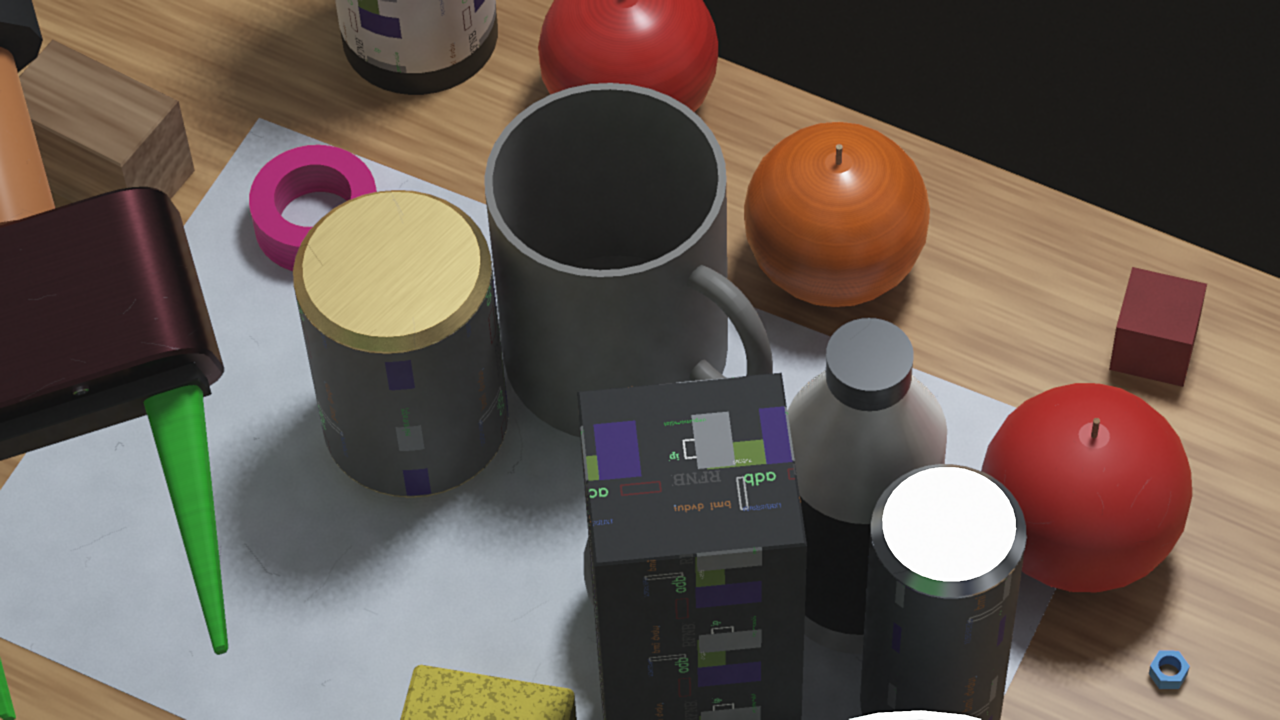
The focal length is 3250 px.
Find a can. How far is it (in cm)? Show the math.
Pixel: (941, 594)
Endpoints: (867, 587), (1017, 597)
Apparent span = sqrt((1017 - 867)**2 + (597 - 587)**2) = 150 px
True span ~ 5.2 cm
Distance from the camera = focal length * true span / apparent span = 3250 * 5.2 / 150 = 112.7 cm
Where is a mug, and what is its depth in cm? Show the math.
Pixel: (612, 213)
Endpoints: (495, 282), (726, 225)
Apparent span = sqrt((726 - 495)**2 + (282 - 225)**2) = 238 px
True span ~ 9.2 cm
Distance from the camera = focal length * true span / apparent span = 3250 * 9.2 / 238 = 125.6 cm
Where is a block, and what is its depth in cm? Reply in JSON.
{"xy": [102, 127], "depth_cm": 132.1}
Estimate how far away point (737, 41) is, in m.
1.836
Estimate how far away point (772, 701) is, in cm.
110.1
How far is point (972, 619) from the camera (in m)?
1.110
